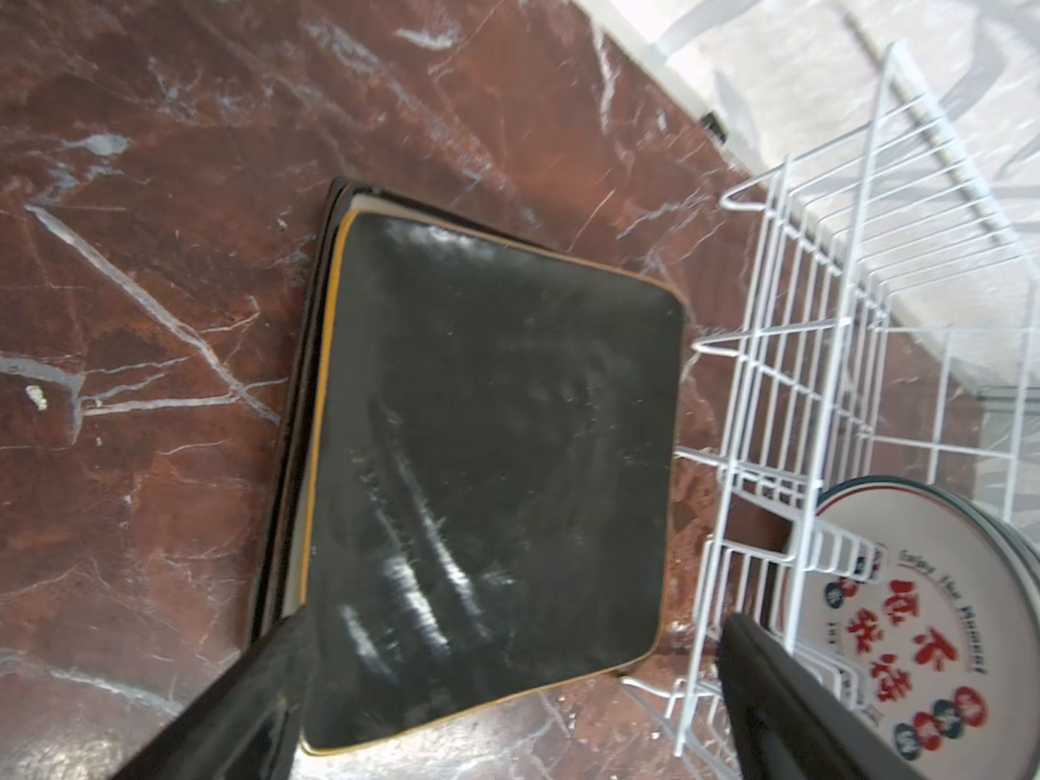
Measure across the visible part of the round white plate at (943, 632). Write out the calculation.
Physical size ~ 13.4 cm
Edges: (862, 695), (1028, 574)
Size in pixels = sqrt((1028 - 862)**2 + (695 - 574)**2) = 205 px
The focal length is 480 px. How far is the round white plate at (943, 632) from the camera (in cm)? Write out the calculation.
Depth = focal length * physical size / size in pixels = 480 * 13.4 / 205 = 31.4 cm
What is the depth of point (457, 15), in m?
0.257
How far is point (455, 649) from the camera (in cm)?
21.3
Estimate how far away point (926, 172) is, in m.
0.403
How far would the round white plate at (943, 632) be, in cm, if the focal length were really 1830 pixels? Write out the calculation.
Depth = focal length * physical size / size in pixels = 1830 * 13.4 / 205 = 119.6 cm
